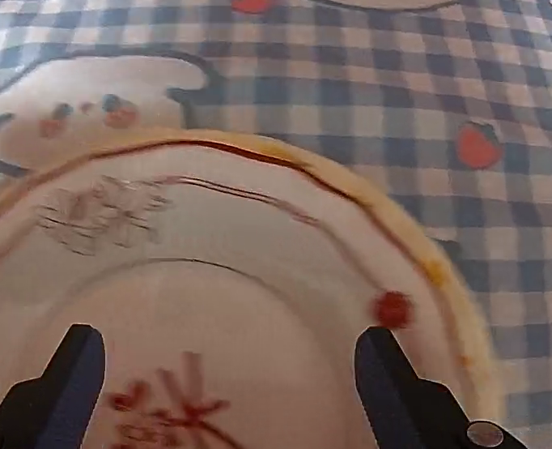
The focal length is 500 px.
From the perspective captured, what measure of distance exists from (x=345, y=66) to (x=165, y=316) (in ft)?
0.491

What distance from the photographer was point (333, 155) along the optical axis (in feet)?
0.712

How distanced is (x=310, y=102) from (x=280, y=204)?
79mm

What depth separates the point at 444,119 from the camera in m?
0.224

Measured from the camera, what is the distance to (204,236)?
16.6 cm

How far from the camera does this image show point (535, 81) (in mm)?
240

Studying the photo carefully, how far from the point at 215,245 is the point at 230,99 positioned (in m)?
0.090

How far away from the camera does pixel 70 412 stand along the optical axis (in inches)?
3.35

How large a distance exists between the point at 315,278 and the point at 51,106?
0.159 m

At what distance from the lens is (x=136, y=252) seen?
0.539 ft

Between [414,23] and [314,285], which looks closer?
[314,285]

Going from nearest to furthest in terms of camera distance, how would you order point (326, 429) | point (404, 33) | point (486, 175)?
point (326, 429), point (486, 175), point (404, 33)

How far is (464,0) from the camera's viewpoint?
0.263m

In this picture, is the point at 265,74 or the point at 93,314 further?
the point at 265,74

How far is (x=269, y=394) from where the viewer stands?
154 mm

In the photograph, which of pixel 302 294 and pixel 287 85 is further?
pixel 287 85

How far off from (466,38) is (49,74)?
0.227m

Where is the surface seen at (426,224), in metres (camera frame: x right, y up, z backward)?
(0.065, 0.000, -0.207)

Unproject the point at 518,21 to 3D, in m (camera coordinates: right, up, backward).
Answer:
(0.149, 0.120, -0.258)

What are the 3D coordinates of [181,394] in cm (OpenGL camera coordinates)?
(-3.0, -5.5, -15.3)

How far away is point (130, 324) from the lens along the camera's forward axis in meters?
0.159

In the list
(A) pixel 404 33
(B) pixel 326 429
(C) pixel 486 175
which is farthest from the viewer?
(A) pixel 404 33

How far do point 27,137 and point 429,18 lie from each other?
0.224 m
